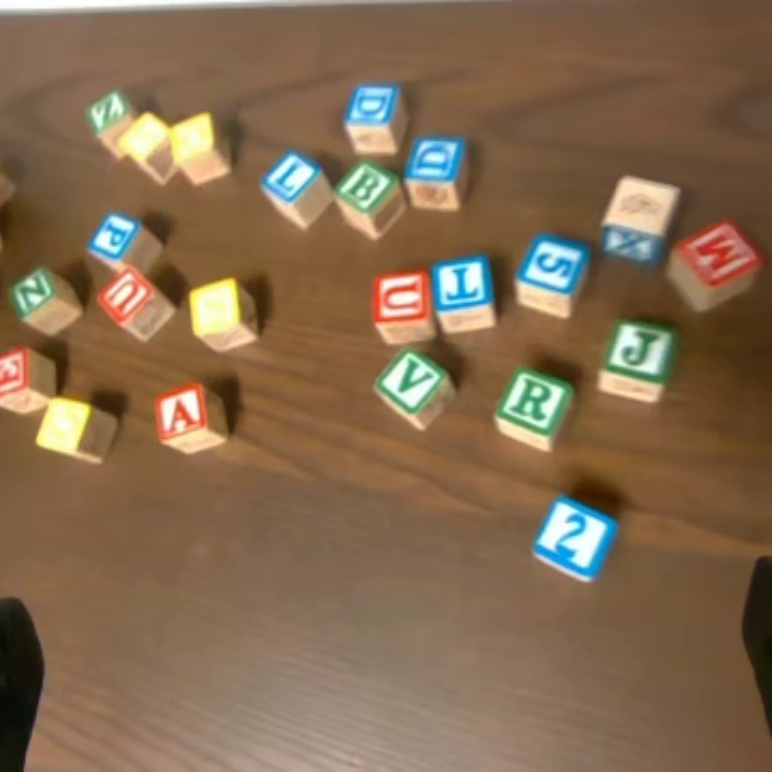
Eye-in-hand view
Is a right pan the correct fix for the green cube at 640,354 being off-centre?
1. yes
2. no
1

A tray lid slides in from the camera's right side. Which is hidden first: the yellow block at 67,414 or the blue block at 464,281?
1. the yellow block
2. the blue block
2

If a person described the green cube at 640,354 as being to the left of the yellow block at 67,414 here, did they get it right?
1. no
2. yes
1

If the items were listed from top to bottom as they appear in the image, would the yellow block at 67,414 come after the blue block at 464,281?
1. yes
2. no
1

